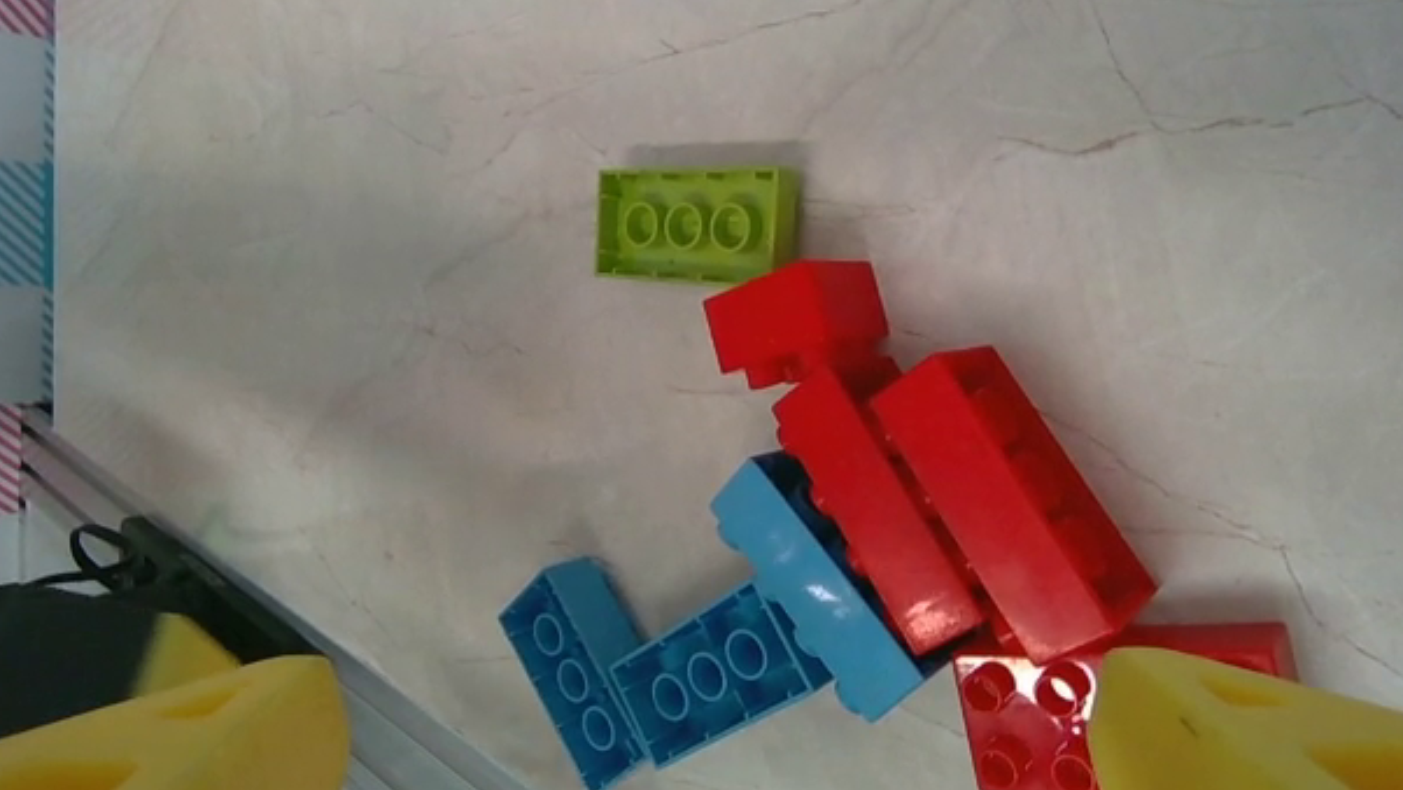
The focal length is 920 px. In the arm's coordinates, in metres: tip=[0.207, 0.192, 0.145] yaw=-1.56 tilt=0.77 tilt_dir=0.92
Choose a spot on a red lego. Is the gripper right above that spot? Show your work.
Red lego: pixel (1049, 560)
Where the gripper would land: (1044, 524)
Error right in the image ≈ 0.002 m
Error up in the image ≈ -0.007 m
Image right, in the arm's axes = (cos(yaw), sin(yaw)) = (cos(-1.56), sin(-1.56)) = (0.011, -1.000)
Image up, in the arm's axes = (-sin(yaw), cos(yaw)) = (1.000, 0.011)
Move = error right × image right + error up × image up = 0.002 × (0.011, -1.000) + (-0.007) × (1.000, 0.011) = (-0.007, -0.002) m
Target = tip + move = (0.207, 0.192) + (-0.007, -0.002) = (0.200, 0.190) m
Distance to move = √((-0.007)² + (-0.002)²) = 0.007 m
Lined up (within 0.02 m)? 0.007 < 0.02, so yes
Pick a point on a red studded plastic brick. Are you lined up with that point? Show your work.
Red studded plastic brick: pixel (812, 315)
Where the gripper would land: (1044, 524)
Error right in the image ≈ -0.051 m
Error up in the image ≈ 0.042 m
Image right, in the arm's axes = (cos(yaw), sin(yaw)) = (cos(-1.56), sin(-1.56)) = (0.011, -1.000)
Image up, in the arm's axes = (-sin(yaw), cos(yaw)) = (1.000, 0.011)
Move = error right × image right + error up × image up = -0.051 × (0.011, -1.000) + 0.042 × (1.000, 0.011) = (0.041, 0.051) m
Target = tip + move = (0.207, 0.192) + (0.041, 0.051) = (0.248, 0.243) m
Distance to move = √(0.041² + 0.051²) = 0.065 m
Lined up (within 0.02 m)? 0.065 ≥ 0.02, so no
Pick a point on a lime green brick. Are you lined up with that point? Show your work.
Lime green brick: pixel (688, 224)
Where the gripper would land: (1044, 524)
Error right in the image ≈ -0.103 m
Error up in the image ≈ 0.069 m
Image right, in the arm's axes = (cos(yaw), sin(yaw)) = (cos(-1.56), sin(-1.56)) = (0.011, -1.000)
Image up, in the arm's axes = (-sin(yaw), cos(yaw)) = (1.000, 0.011)
Move = error right × image right + error up × image up = -0.103 × (0.011, -1.000) + 0.069 × (1.000, 0.011) = (0.068, 0.104) m
Target = tip + move = (0.207, 0.192) + (0.068, 0.104) = (0.275, 0.296) m
Distance to move = √(0.068² + 0.104²) = 0.124 m
Lined up (within 0.02 m)? 0.124 ≥ 0.02, so no
